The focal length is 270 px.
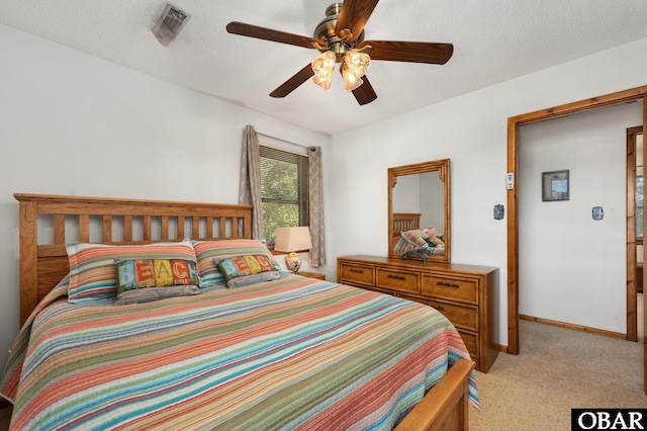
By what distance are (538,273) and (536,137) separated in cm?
169

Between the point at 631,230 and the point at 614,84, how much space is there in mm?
1627

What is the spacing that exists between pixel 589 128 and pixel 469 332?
2.71 metres

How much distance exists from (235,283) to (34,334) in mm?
988

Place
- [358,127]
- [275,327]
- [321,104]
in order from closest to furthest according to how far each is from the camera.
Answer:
[275,327], [321,104], [358,127]

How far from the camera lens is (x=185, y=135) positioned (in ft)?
8.81

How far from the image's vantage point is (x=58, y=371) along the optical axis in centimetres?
82

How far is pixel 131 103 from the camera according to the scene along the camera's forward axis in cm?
237

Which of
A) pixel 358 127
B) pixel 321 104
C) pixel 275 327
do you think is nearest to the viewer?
pixel 275 327

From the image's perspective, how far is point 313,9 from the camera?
1723 millimetres

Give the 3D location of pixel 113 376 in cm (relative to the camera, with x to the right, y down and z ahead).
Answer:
(-60, 46, 78)

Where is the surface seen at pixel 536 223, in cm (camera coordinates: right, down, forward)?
(265, 9, 342)

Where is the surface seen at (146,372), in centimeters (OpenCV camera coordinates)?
(-52, 46, 80)

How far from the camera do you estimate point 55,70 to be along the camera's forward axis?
6.68 feet

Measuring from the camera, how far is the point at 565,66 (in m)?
2.33

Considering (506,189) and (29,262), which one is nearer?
(29,262)

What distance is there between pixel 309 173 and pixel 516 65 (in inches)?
96.2

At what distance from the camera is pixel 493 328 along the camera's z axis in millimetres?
2488

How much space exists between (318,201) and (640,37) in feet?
10.5

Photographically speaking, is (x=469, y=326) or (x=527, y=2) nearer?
(x=527, y=2)

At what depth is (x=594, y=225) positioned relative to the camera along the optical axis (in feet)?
9.96

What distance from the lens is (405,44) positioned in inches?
60.8
